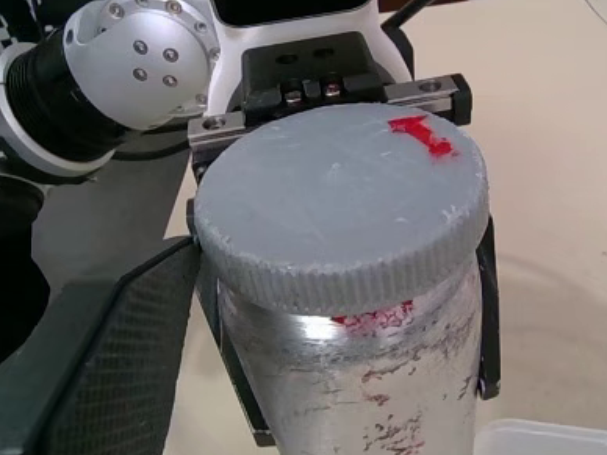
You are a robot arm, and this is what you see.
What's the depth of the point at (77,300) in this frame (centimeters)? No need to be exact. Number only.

7

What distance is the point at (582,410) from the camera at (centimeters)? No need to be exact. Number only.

27

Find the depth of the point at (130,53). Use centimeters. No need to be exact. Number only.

25

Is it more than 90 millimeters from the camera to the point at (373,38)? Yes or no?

yes

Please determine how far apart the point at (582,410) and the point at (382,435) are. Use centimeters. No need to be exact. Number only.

21

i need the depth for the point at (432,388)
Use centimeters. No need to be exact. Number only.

10

